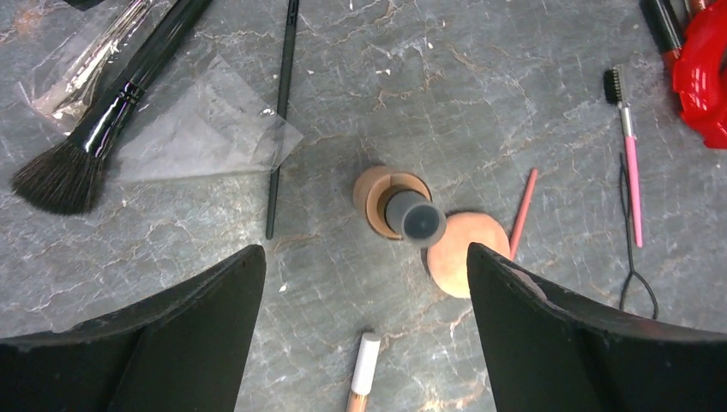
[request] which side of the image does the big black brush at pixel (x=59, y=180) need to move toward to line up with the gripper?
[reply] right
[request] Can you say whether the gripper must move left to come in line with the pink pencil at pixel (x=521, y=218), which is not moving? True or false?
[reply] false
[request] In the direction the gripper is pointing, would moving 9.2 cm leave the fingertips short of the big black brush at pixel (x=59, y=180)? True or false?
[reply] false
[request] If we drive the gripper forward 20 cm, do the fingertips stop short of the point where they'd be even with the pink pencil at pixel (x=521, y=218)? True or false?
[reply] false
